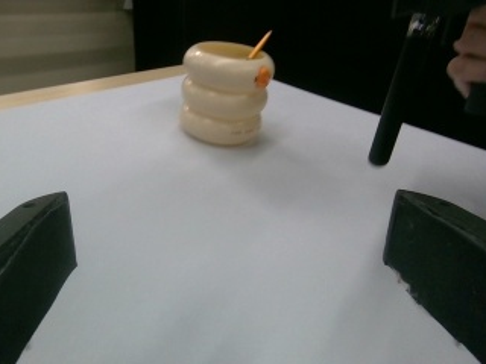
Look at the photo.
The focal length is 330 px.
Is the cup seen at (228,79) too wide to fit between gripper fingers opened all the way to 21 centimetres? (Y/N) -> N
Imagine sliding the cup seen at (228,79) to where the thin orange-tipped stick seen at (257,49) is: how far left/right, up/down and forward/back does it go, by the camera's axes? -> right 3.7 centimetres, up 4.7 centimetres, forward 3.8 centimetres
